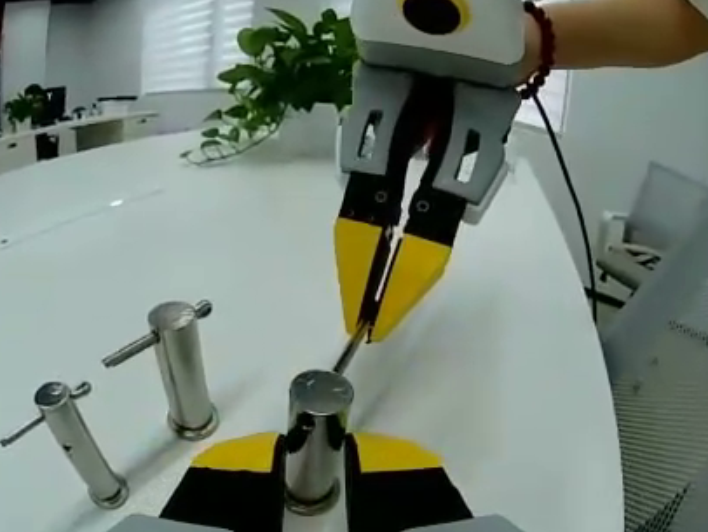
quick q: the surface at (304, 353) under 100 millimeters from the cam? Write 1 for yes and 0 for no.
0
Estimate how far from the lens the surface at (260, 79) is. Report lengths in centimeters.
Maybe 69.4 centimeters.
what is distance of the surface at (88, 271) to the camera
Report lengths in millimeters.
264 millimeters, roughly.
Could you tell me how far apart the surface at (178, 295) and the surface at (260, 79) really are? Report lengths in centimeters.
About 61.1 centimeters, straight-line.
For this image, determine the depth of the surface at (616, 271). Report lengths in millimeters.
Close to 1375 millimeters.
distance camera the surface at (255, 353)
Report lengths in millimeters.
The surface at (255, 353) sits about 212 millimeters away.
